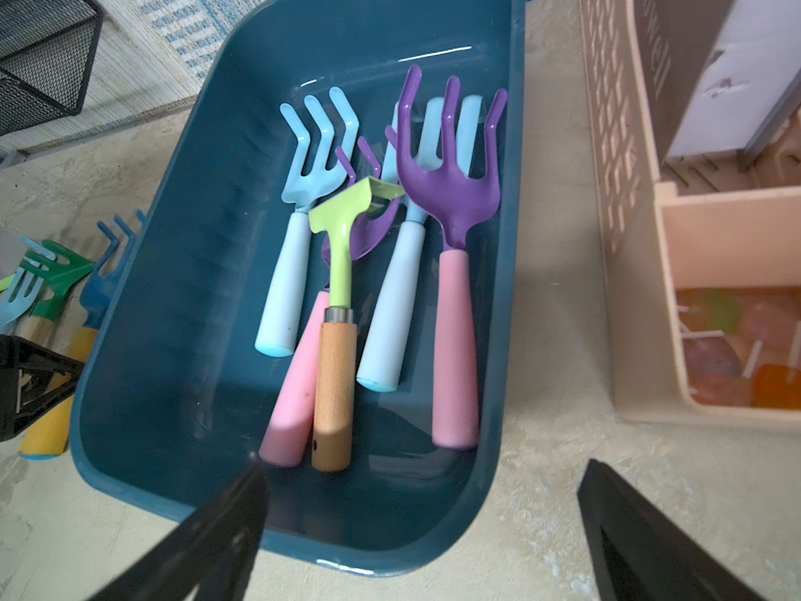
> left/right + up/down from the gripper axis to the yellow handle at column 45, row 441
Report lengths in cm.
left: 31.3, down: 13.3
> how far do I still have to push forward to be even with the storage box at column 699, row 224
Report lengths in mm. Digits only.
57
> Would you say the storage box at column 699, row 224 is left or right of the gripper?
right
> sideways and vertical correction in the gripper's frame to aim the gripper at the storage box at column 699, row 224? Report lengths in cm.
right: 9.7, up: 5.6
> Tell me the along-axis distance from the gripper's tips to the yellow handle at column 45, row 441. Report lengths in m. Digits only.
0.132
